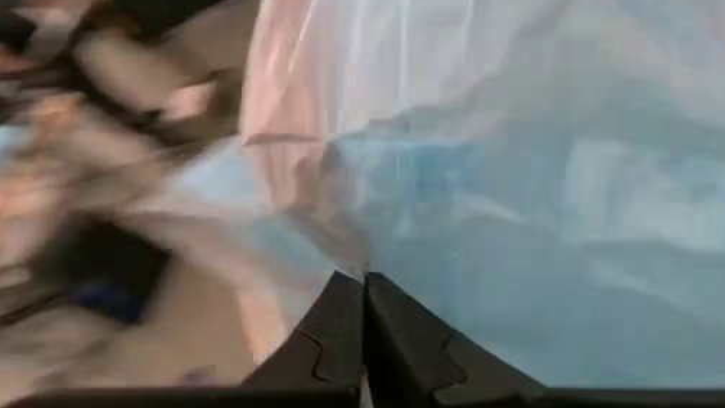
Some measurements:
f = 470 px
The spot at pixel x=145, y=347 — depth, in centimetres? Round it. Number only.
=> 213
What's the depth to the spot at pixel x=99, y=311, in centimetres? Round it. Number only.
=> 216
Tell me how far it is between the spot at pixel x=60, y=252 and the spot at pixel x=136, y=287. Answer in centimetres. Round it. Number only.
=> 41
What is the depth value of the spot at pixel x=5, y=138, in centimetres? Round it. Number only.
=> 177
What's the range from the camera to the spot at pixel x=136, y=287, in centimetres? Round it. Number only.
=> 228
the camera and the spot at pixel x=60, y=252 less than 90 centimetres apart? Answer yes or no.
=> no
